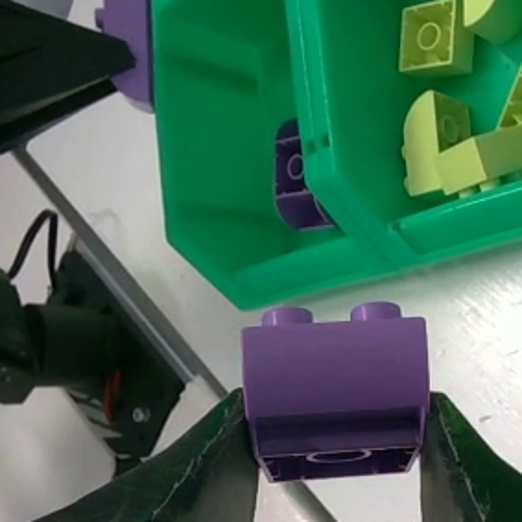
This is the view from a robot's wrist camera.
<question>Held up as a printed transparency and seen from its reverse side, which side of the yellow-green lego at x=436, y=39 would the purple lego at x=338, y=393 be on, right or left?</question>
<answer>Right</answer>
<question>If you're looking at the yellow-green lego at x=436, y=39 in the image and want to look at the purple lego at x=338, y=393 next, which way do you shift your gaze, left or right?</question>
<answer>Left</answer>
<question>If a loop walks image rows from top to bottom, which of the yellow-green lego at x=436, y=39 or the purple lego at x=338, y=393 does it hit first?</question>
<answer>The yellow-green lego</answer>
